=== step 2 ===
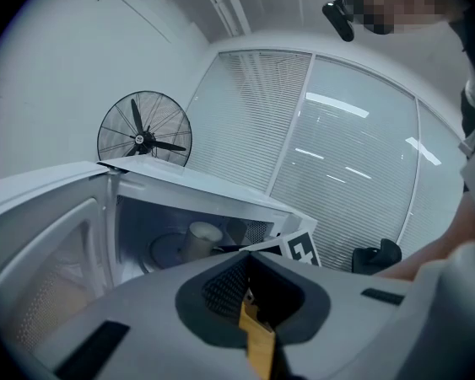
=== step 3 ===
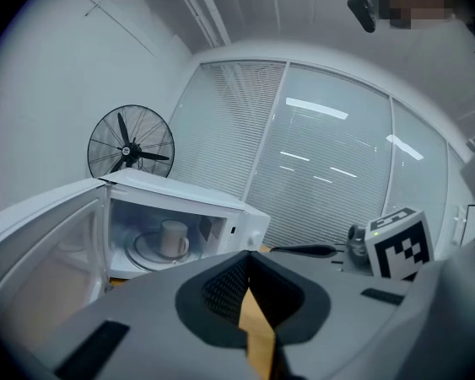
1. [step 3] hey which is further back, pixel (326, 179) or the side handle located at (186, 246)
pixel (326, 179)
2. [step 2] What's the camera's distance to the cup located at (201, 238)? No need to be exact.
25 cm
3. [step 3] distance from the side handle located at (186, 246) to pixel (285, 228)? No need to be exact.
72 cm
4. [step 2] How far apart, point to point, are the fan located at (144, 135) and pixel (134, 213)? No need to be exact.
80 cm
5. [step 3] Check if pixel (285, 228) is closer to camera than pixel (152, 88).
yep
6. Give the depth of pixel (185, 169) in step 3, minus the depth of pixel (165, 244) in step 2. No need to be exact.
85 cm
